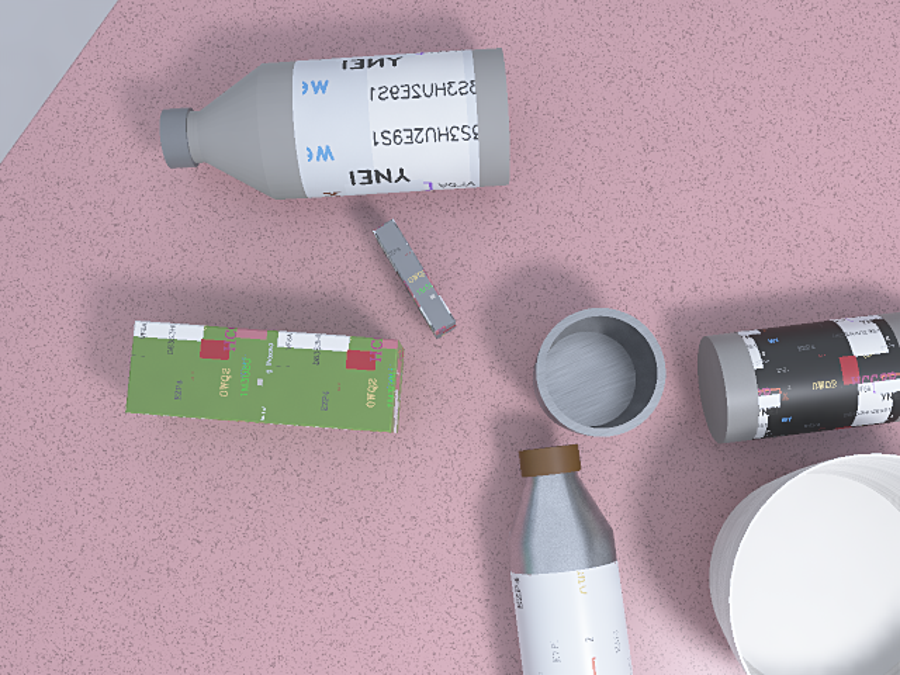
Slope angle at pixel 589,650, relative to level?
about 11°
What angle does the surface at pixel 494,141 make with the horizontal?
about 36°
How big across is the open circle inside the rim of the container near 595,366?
about 0.053 metres
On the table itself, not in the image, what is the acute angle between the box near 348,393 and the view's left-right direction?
about 4°
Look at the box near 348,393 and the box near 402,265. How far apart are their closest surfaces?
about 0.017 metres
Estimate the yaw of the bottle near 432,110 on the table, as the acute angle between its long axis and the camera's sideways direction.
about 4°
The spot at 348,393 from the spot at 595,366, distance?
about 0.135 metres
